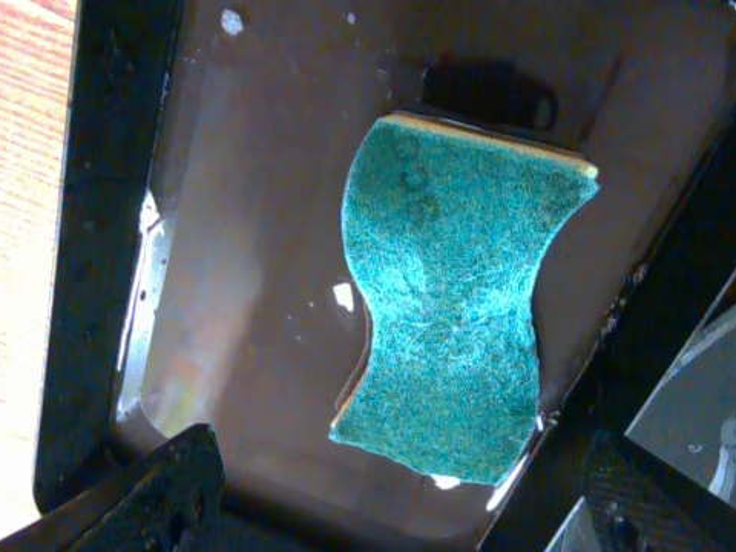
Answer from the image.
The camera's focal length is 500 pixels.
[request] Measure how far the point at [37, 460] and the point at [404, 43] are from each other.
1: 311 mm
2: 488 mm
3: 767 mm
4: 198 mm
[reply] 4: 198 mm
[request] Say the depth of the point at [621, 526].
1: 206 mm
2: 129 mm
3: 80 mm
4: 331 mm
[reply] 3: 80 mm
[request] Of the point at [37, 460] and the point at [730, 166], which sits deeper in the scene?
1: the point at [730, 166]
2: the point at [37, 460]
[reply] 2: the point at [37, 460]
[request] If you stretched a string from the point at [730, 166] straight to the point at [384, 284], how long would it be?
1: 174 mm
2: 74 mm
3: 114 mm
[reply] 3: 114 mm
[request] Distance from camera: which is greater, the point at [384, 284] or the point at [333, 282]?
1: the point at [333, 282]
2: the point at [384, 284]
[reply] 1: the point at [333, 282]
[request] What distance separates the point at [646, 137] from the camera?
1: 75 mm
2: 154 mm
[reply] 2: 154 mm
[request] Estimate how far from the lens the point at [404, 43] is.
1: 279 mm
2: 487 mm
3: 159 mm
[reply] 3: 159 mm
